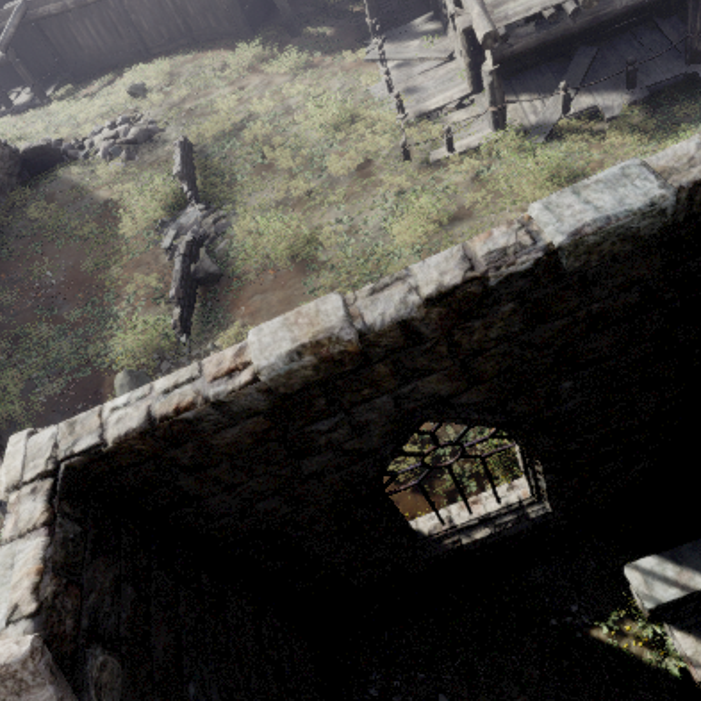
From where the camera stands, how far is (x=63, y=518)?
398 cm

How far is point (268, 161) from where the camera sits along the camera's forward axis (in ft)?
52.6

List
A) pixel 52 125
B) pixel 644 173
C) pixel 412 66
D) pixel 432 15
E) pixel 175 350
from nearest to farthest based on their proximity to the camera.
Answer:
pixel 644 173 < pixel 175 350 < pixel 412 66 < pixel 432 15 < pixel 52 125

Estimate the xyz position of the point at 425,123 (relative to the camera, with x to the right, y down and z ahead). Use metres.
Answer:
(2.06, -6.37, 15.75)

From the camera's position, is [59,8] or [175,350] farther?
[59,8]

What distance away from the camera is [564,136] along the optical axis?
45.0 ft

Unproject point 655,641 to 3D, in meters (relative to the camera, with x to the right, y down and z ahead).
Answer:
(3.48, 3.31, 6.97)

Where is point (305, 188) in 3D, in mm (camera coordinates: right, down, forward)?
(-1210, -4351, 14888)

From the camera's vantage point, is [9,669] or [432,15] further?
[432,15]

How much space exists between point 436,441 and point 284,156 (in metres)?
12.2

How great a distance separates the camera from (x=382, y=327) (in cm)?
391

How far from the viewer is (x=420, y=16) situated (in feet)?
67.0

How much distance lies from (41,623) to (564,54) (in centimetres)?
1700

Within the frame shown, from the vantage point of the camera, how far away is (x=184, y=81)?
66.1 ft

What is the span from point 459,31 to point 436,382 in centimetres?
1322

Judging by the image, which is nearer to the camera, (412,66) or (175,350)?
(175,350)

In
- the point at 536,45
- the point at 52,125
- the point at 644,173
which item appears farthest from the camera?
the point at 52,125

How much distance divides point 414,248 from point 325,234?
7.46 ft

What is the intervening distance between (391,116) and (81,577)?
15102 mm

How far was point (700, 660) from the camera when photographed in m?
6.66

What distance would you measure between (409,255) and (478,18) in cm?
566

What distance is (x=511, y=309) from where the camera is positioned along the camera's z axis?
162 inches

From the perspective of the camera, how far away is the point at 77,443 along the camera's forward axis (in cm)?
415
